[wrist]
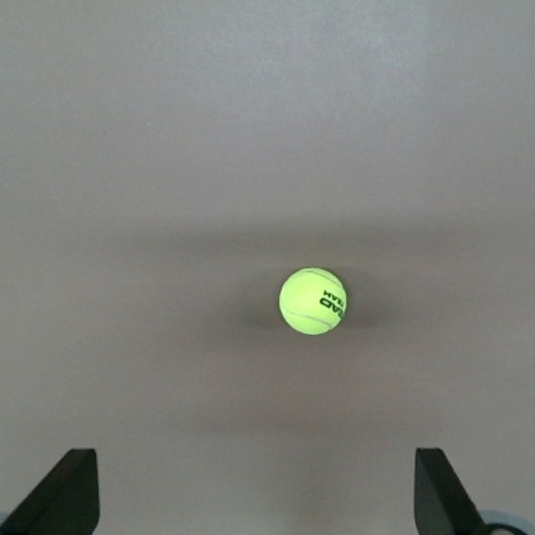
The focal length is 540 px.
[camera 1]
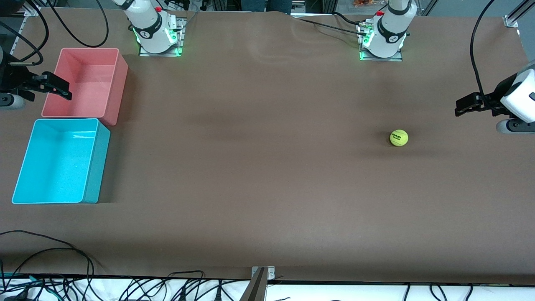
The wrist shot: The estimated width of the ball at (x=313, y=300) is 2.5in.
